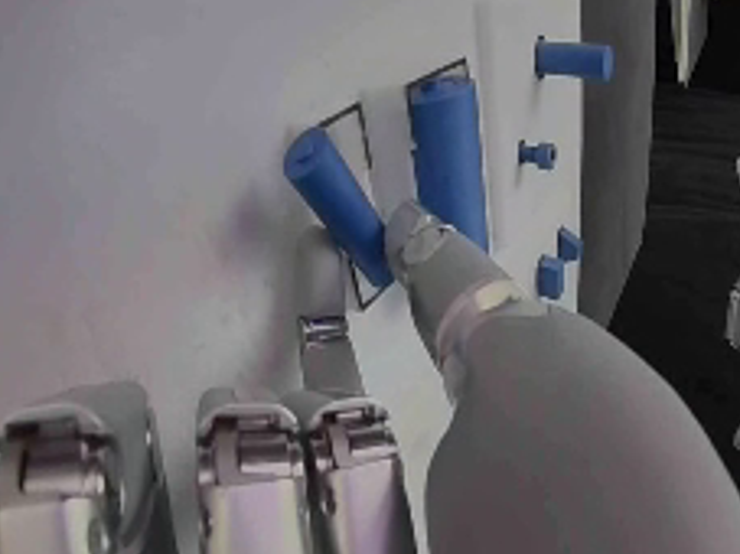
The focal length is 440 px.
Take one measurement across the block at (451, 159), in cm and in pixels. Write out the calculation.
True span ≈ 2.4 cm
Edge pixels: (416, 162), (481, 157)
Span in pixels = √((481 - 416)² + (162 - 157)²) = 65 px
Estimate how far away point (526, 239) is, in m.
0.276
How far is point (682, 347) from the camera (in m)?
1.003
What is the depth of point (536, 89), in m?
0.242
